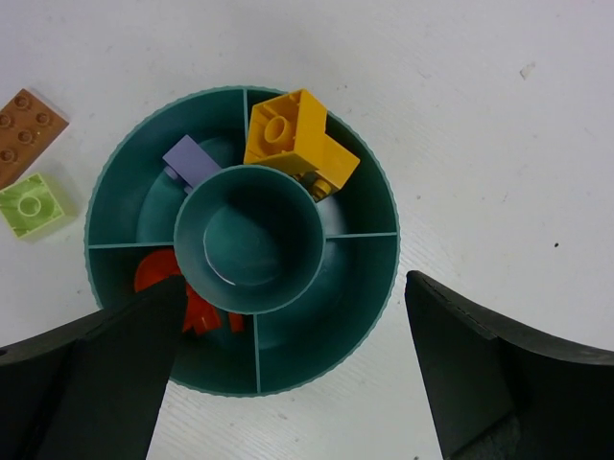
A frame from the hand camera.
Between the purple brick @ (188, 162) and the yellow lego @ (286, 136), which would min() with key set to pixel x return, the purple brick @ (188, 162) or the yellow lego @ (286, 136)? the purple brick
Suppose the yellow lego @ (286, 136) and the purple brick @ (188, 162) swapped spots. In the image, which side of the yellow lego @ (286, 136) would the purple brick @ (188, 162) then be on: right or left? right
